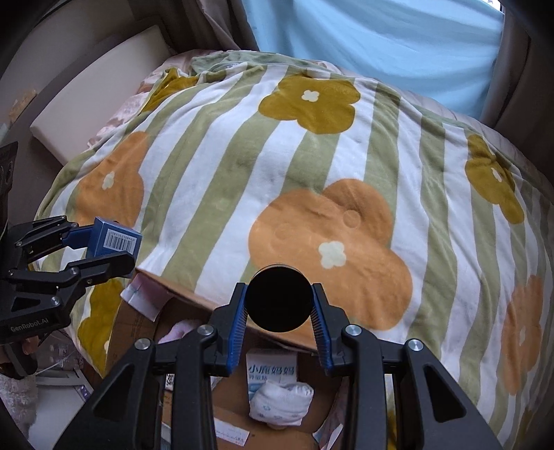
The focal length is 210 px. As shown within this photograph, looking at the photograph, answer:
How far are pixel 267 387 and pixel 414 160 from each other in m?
0.485

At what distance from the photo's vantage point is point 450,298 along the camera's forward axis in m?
0.243

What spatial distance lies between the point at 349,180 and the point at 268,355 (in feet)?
0.980

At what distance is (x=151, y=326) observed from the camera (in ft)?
0.872

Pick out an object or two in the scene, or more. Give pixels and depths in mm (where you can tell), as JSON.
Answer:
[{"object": "black round container", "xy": [279, 299], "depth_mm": 104}, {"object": "cream cushion", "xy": [94, 104]}, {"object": "cardboard box", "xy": [193, 297], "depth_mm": 212}, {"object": "printed pack", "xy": [272, 370], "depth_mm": 225}, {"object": "white rolled cloth", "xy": [280, 403], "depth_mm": 183}]

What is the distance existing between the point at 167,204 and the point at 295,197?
24.6 centimetres

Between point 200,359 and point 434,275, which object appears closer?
point 200,359

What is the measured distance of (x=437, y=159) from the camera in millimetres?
366

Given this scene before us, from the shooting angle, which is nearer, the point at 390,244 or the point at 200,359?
the point at 200,359

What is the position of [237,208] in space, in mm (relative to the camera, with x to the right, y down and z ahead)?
(-69, -50, 366)

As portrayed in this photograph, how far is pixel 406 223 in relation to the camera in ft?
1.009

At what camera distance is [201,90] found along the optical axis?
0.446m

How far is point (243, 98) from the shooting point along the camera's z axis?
476mm

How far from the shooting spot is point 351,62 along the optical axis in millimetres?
632

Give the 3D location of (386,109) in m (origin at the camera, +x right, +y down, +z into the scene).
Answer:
(0.280, -0.326, 0.421)

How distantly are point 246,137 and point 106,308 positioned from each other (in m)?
0.463

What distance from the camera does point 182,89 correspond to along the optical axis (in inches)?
18.69

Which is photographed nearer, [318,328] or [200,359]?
[200,359]
